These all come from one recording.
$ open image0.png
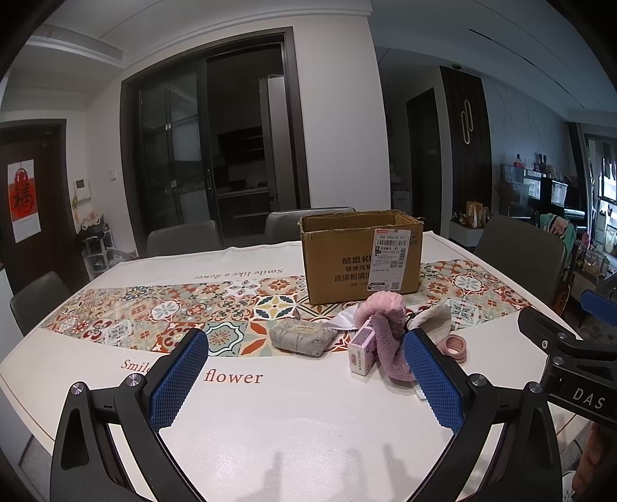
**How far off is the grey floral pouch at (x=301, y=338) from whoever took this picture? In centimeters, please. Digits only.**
33.0

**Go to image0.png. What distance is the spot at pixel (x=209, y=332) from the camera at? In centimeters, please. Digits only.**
40.1

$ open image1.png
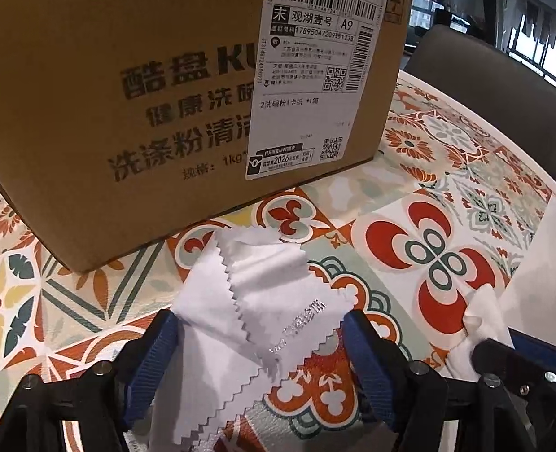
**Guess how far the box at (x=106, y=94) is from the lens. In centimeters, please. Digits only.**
7.6

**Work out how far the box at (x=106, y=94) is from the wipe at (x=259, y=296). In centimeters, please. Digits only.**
10.7

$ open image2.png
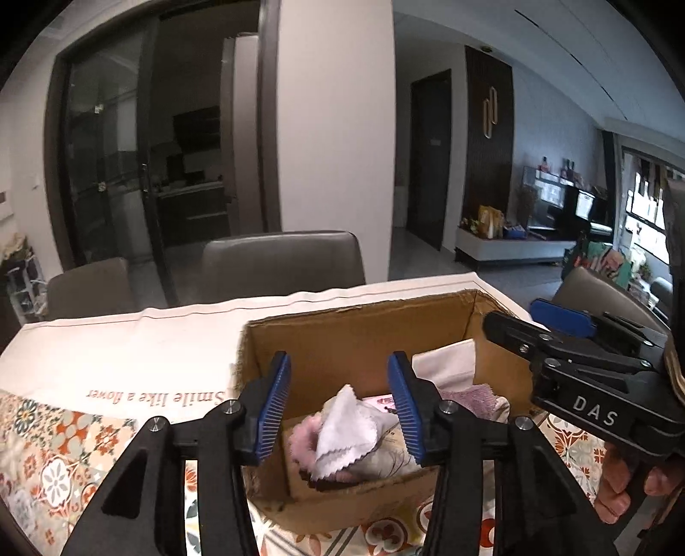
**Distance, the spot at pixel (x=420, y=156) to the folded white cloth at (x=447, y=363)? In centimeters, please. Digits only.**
323.8

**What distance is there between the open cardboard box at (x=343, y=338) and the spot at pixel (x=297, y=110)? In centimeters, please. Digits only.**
117.6

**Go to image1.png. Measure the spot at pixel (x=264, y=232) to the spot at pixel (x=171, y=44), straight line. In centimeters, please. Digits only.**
10.5

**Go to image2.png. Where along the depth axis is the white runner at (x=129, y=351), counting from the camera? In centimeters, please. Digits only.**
35.8

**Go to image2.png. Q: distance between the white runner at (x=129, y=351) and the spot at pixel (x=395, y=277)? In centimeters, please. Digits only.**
207.2

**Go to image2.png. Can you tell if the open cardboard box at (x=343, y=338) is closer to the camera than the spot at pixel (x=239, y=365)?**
Nope.

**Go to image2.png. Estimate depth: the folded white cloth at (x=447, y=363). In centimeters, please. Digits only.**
24.9

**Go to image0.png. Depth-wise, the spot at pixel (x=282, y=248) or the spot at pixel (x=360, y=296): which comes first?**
spot at pixel (x=360, y=296)

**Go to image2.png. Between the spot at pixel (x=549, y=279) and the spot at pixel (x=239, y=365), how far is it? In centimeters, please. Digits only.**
306.6

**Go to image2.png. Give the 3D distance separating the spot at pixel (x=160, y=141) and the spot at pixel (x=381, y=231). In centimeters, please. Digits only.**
306.4

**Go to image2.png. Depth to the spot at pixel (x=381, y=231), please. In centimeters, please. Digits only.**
138.8

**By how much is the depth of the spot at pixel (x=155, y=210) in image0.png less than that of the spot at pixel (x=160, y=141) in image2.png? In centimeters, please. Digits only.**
60.7

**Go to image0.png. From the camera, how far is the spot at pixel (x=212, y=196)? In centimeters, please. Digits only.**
166.2

